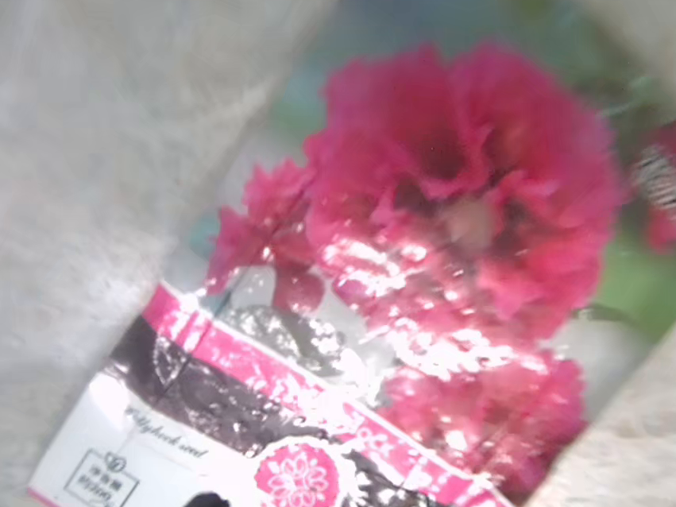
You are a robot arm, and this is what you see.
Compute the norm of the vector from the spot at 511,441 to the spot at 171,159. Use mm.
110
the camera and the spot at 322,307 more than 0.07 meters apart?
yes
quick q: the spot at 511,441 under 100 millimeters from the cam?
no
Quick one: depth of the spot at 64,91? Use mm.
134
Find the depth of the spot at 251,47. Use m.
0.125
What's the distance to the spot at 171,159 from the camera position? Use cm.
13.6
